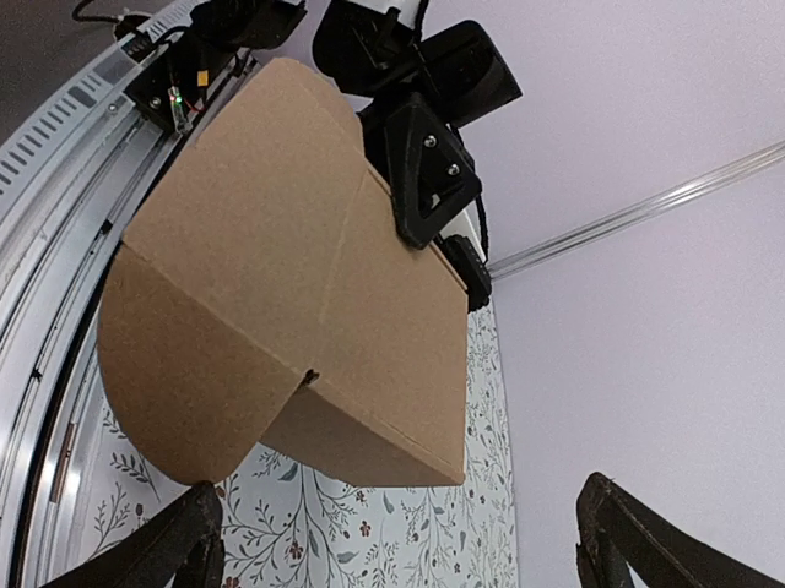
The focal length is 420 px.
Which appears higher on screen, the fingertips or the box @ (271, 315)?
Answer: the box @ (271, 315)
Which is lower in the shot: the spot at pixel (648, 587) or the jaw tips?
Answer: the spot at pixel (648, 587)
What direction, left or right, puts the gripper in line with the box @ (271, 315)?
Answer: left
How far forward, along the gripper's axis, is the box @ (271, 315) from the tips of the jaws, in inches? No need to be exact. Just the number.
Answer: 1
